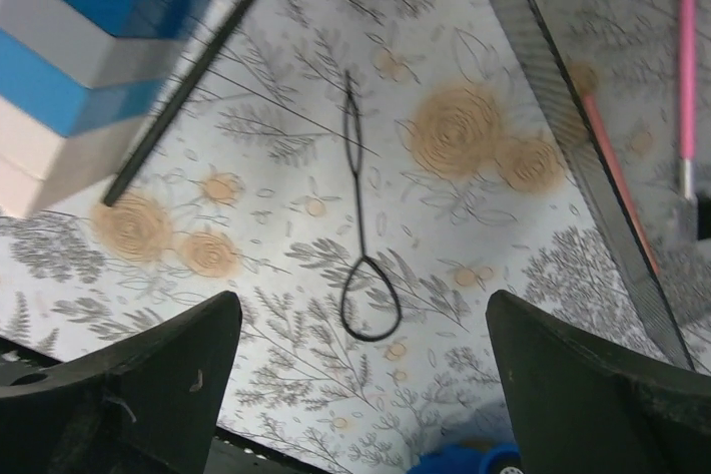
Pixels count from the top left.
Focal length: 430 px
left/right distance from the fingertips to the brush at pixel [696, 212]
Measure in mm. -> right by 165
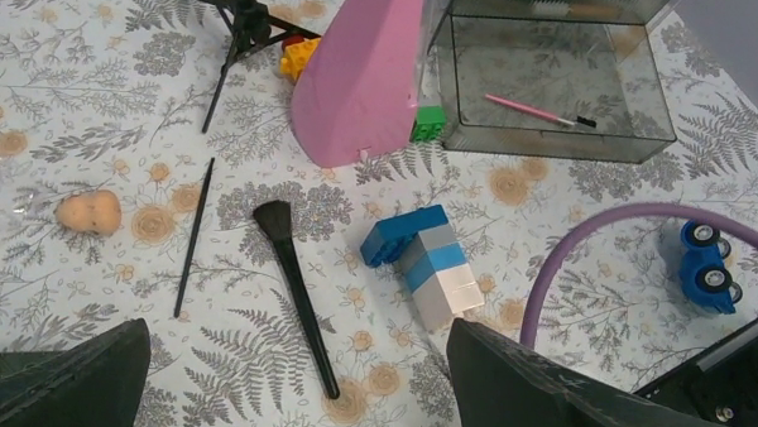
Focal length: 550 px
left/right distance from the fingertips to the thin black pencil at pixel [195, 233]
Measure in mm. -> left by 99
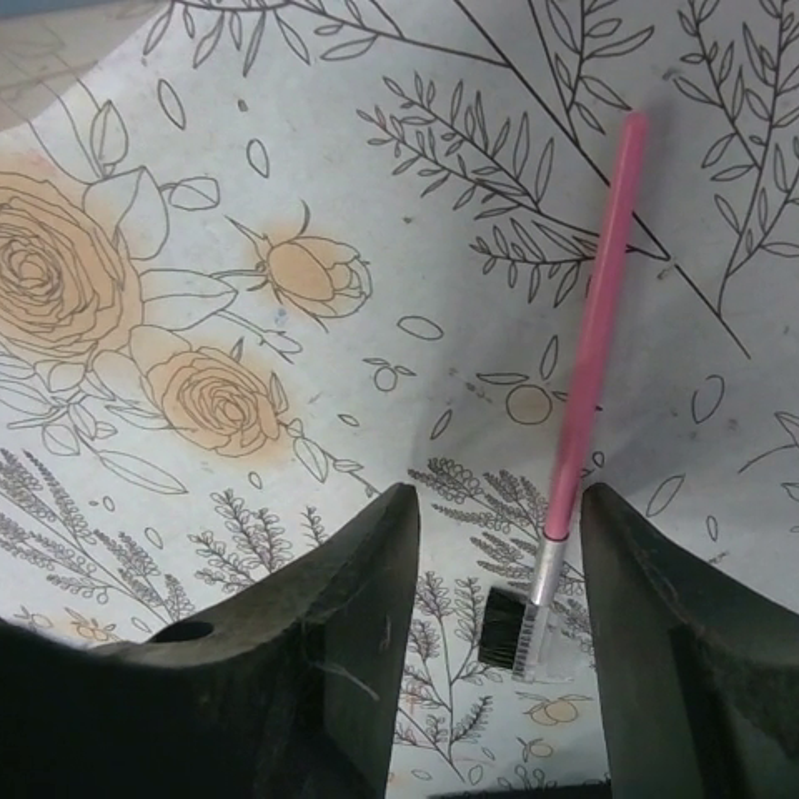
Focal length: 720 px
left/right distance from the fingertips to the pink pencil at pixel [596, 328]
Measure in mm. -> right by 17
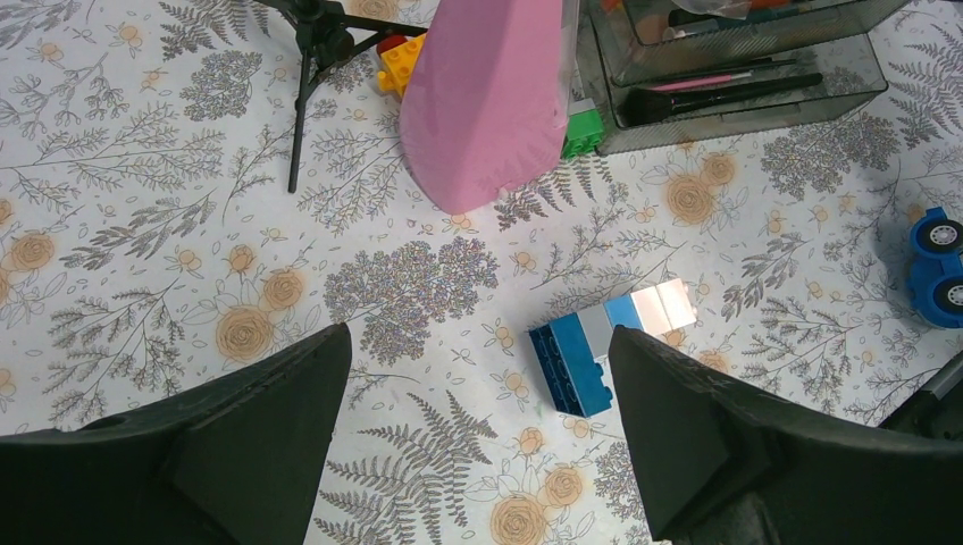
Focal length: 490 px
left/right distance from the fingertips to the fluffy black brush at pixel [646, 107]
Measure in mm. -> right by 136
